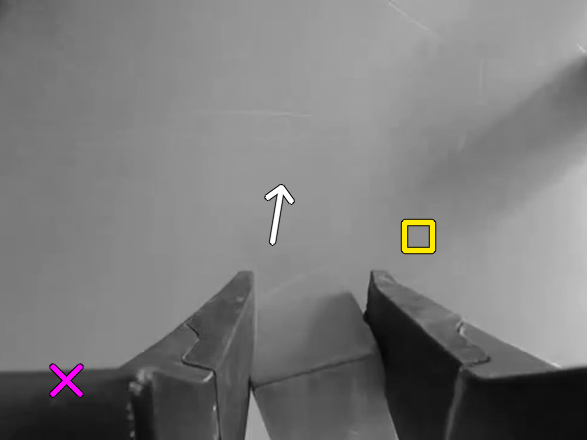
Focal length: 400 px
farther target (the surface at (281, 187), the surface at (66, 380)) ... surface at (281, 187)
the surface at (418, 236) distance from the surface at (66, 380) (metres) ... 0.17
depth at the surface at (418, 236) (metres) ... 0.18
